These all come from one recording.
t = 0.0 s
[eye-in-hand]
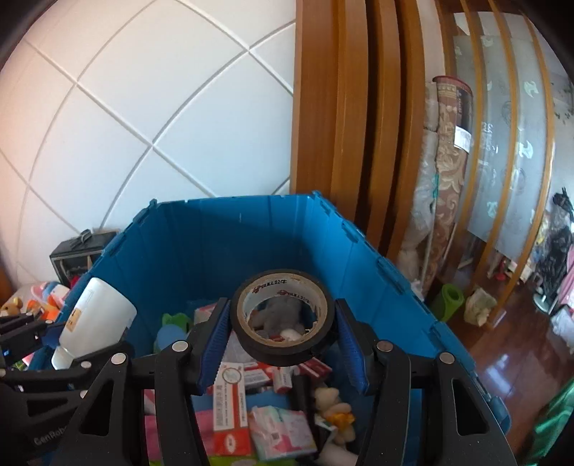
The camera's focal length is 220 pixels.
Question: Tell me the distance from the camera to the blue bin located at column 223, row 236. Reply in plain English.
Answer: Its depth is about 519mm.

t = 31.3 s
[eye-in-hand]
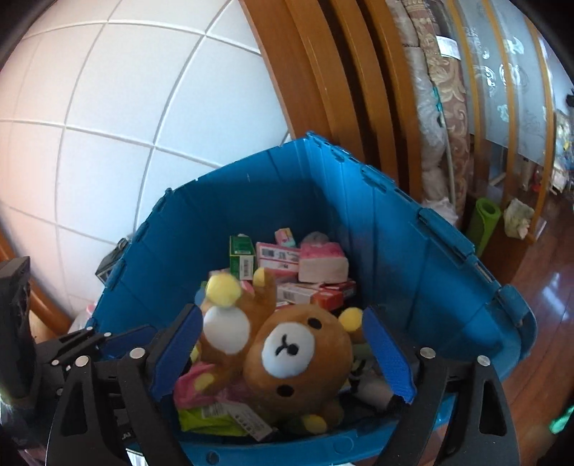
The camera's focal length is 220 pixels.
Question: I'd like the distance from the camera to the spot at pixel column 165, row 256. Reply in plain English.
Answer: Roughly 389mm.

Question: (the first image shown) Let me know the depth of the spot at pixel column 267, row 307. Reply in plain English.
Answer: It's 502mm away.

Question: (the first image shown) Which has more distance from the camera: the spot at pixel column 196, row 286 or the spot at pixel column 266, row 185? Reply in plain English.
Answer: Farther: the spot at pixel column 266, row 185

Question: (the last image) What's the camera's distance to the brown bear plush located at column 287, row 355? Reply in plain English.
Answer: It's 150mm away.

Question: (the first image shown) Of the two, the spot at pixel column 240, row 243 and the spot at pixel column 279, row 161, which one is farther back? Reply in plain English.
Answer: the spot at pixel column 279, row 161

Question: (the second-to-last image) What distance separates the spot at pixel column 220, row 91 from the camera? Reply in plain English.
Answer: Roughly 517mm from the viewpoint.

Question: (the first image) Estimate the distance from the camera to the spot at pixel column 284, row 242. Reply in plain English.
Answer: The spot at pixel column 284, row 242 sits about 552mm away.

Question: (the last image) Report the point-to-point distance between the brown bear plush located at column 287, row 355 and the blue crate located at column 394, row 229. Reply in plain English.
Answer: Roughly 157mm in a straight line.

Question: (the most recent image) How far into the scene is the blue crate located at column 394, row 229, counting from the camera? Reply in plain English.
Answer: Roughly 205mm.

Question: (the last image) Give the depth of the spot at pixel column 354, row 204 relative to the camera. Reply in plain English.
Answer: Estimated at 311mm.

